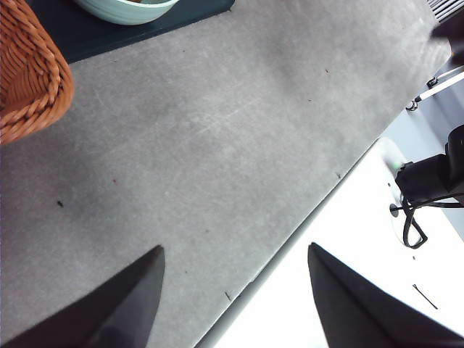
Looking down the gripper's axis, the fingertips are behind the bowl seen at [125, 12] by 7.7in.
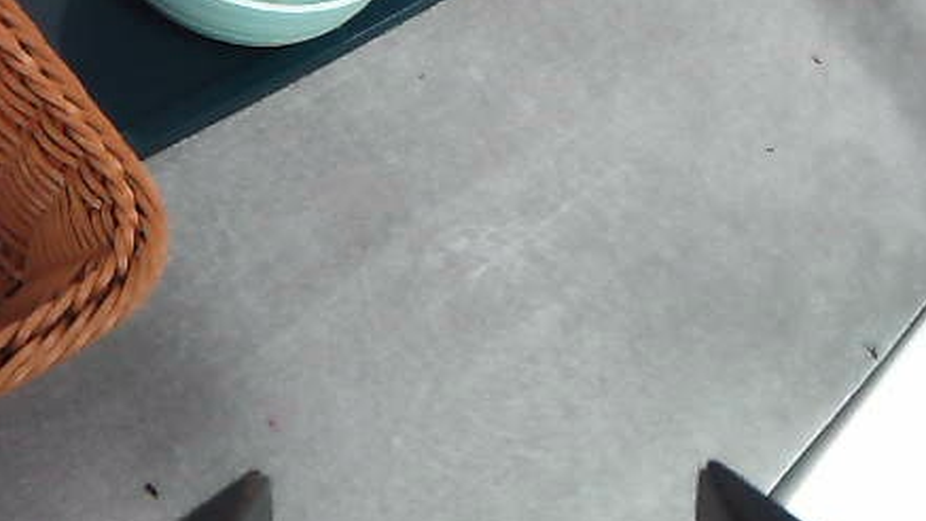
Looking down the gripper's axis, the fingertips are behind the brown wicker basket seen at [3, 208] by 7.2in.
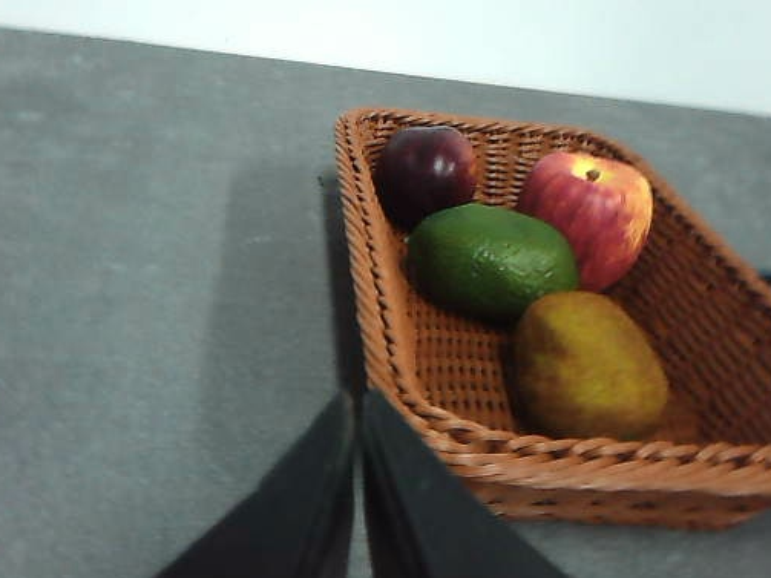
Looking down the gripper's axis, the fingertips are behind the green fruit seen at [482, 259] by 7.8in.
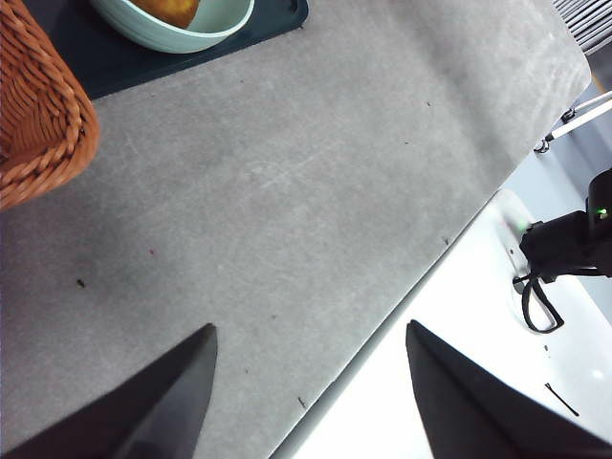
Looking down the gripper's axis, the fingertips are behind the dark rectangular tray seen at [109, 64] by 8.2in.
